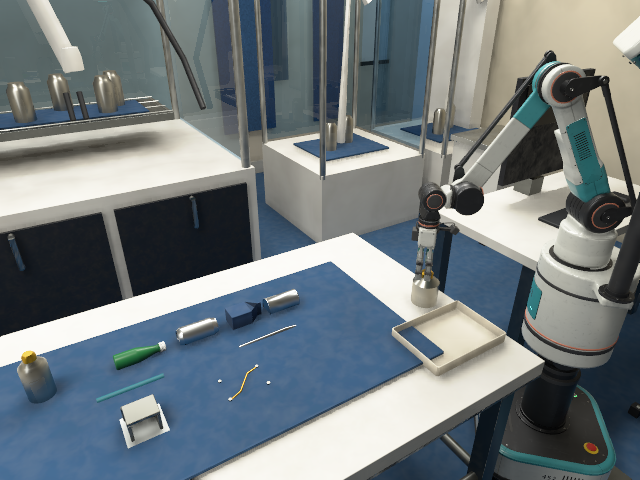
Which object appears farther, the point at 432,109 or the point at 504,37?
the point at 432,109

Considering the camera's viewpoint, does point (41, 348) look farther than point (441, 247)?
No

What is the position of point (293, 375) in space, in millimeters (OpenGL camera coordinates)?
(-72, -368, -1273)

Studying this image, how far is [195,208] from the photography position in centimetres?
269.6

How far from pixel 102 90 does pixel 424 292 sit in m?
2.47

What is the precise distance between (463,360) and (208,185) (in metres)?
1.90

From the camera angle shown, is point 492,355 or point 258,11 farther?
point 258,11

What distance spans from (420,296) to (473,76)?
10.168 feet

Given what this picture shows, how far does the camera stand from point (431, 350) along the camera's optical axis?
1360 mm

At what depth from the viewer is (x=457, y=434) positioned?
2.00m

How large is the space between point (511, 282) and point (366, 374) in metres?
2.09

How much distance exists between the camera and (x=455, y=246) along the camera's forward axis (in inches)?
136.59

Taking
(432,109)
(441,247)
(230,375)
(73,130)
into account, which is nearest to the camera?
(230,375)

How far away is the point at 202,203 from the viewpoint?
2758mm

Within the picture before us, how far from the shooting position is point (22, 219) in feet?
7.57

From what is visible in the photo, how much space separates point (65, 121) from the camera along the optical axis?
2.84 meters

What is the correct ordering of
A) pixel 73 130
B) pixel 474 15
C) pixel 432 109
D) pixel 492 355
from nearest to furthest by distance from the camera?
pixel 492 355
pixel 73 130
pixel 474 15
pixel 432 109

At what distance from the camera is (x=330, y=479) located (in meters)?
1.01

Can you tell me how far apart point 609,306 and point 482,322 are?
34.9 cm

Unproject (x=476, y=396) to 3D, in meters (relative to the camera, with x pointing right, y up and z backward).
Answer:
(0.409, -0.409, -1.222)

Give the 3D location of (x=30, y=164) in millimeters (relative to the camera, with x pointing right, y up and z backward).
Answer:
(-1806, 471, -2920)

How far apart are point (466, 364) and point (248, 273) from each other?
2.748 ft

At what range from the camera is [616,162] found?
340.4cm
